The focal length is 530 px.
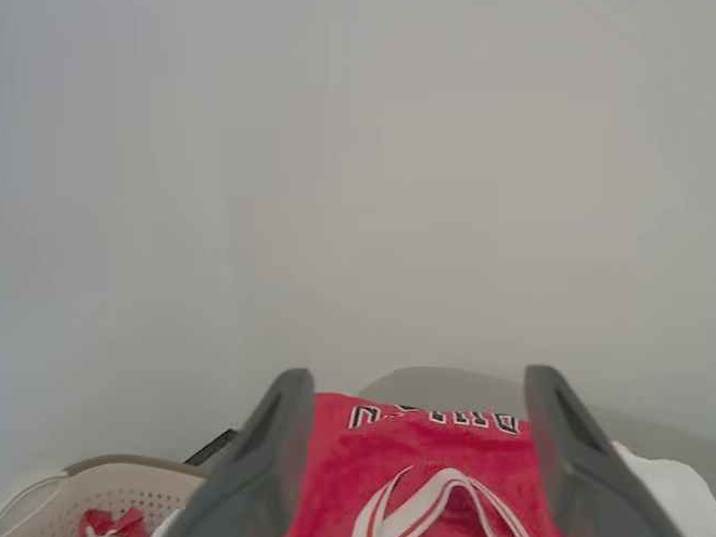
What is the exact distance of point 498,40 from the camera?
544 mm

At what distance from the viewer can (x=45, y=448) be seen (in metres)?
0.635

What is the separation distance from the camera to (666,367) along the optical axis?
57.7 cm

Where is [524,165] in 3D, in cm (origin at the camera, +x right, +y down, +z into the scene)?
(18.3, -11.3, 57.2)

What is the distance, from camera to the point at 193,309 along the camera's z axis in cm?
80.2

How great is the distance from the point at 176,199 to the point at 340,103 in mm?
251

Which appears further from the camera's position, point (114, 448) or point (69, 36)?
point (114, 448)

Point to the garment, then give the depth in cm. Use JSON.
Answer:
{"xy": [418, 504], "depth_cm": 31.1}

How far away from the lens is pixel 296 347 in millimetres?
794

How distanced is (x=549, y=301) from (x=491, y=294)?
69 millimetres

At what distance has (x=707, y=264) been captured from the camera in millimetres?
526

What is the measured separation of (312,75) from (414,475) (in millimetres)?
485

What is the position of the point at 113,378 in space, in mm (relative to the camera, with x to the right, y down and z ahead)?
(-306, 139, 703)

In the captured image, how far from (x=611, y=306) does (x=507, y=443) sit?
28.9 cm

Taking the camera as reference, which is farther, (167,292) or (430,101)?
(167,292)

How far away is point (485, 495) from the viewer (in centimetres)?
32.0

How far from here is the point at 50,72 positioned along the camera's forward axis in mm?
557
